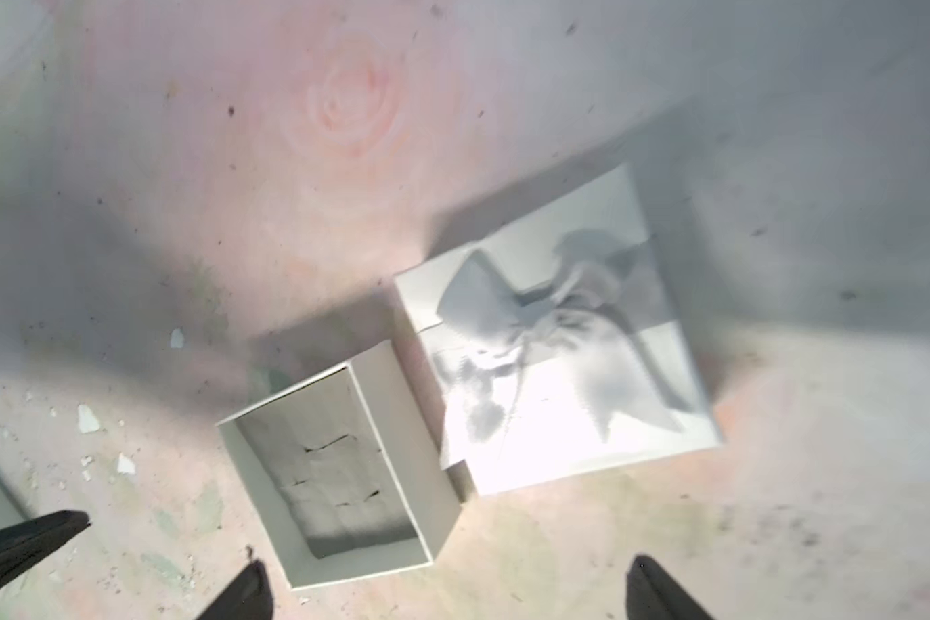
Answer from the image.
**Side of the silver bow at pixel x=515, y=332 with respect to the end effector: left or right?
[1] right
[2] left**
1

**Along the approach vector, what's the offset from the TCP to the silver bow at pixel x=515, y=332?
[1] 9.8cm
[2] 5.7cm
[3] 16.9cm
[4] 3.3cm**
2

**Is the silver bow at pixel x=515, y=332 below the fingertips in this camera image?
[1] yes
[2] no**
2

